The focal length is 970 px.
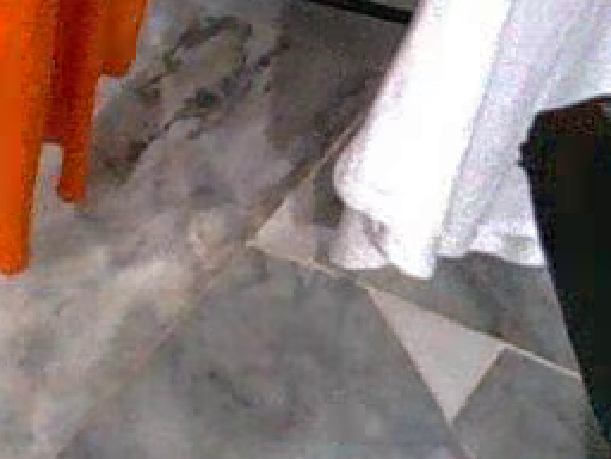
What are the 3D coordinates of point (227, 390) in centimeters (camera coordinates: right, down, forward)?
(-6.9, 13.6, 85.5)

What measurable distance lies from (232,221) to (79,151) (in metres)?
0.189

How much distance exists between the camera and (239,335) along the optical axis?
0.886m

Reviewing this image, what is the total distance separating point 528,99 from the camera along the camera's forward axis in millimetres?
610

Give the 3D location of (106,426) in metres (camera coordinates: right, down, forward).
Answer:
(-0.166, 0.162, 0.814)

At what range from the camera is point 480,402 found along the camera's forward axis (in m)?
0.898

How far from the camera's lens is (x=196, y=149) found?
39.14 inches

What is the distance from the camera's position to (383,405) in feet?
2.879

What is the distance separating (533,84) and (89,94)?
13.83 inches

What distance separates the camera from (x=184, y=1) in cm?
112.2

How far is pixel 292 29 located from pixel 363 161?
1.703ft

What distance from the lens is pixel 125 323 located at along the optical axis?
2.852 feet

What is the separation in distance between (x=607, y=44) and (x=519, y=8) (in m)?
0.137

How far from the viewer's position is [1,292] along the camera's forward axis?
2.816 ft

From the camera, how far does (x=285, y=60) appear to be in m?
1.093

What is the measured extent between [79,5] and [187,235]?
1.022ft

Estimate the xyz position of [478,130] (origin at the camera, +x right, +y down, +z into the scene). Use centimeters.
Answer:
(10.1, -6.1, 59.8)
